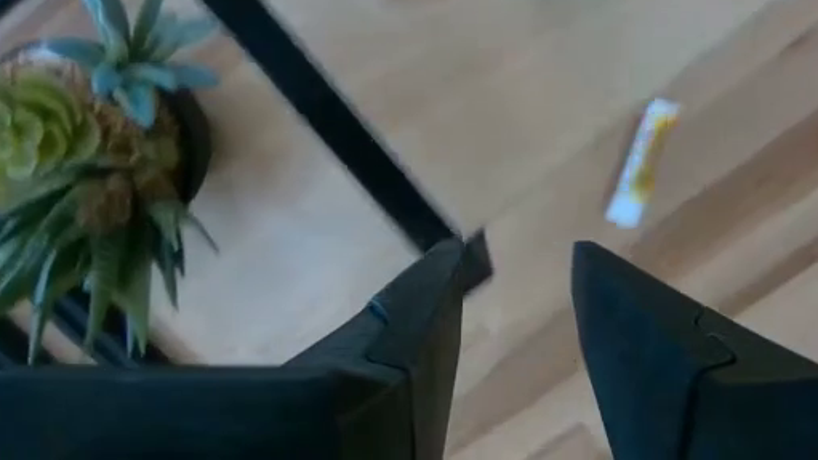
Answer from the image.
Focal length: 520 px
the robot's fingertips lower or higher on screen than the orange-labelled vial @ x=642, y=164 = lower
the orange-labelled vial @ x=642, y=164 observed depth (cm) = 31.0
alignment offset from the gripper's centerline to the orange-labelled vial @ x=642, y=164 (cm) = 8.7 to the right, 4.4 down
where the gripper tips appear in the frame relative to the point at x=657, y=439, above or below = above
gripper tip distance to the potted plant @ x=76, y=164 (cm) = 19.9
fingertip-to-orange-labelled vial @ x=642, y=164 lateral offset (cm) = 8.7 to the right
